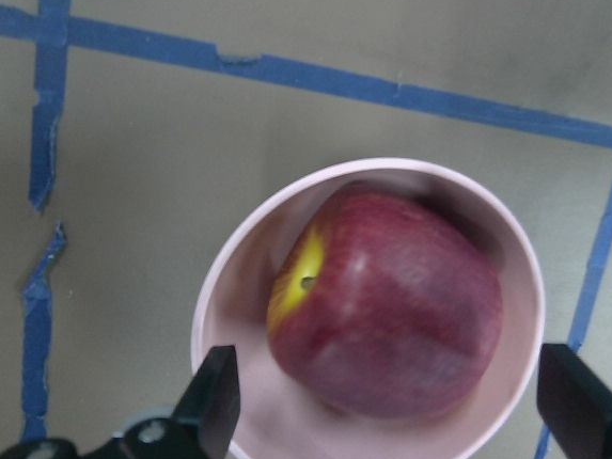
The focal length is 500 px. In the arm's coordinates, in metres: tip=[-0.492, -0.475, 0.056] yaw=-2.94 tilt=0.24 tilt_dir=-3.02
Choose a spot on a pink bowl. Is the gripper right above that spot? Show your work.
Pink bowl: at (312, 449)
Where the gripper would land: (386, 359)
Error right in the image ≈ -0.022 m
Error up in the image ≈ -0.046 m
Image right, in the arm's axes = (cos(yaw), sin(yaw)) = (cos(-2.94), sin(-2.94)) = (-0.980, -0.200)
Image up, in the arm's axes = (-sin(yaw), cos(yaw)) = (0.200, -0.980)
Move = error right × image right + error up × image up = -0.022 × (-0.980, -0.200) + (-0.046) × (0.200, -0.980) = (0.012, 0.049) m
New position = tip + move = (-0.492, -0.475) + (0.012, 0.049) = (-0.480, -0.426) m
Distance to move = √(0.012² + 0.049²) = 0.050 m
Lined up (within 0.02 m)? 0.050 ≥ 0.02, so no
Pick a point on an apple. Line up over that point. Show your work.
Apple: at (382, 318)
Where the gripper would land: (386, 359)
Error right in the image ≈ 0.000 m
Error up in the image ≈ 0.014 m
Image right, in the arm's axes = (cos(yaw), sin(yaw)) = (cos(-2.94), sin(-2.94)) = (-0.980, -0.200)
Image up, in the arm's axes = (-sin(yaw), cos(yaw)) = (0.200, -0.980)
Move = error right × image right + error up × image up = 0.000 × (-0.980, -0.200) + 0.014 × (0.200, -0.980) = (0.003, -0.014) m
New position = tip + move = (-0.492, -0.475) + (0.003, -0.014) = (-0.489, -0.489) m
Distance to move = √(0.003² + (-0.014)²) = 0.014 m
Already lined up (within 0.02 m)? 0.014 < 0.02, so yes
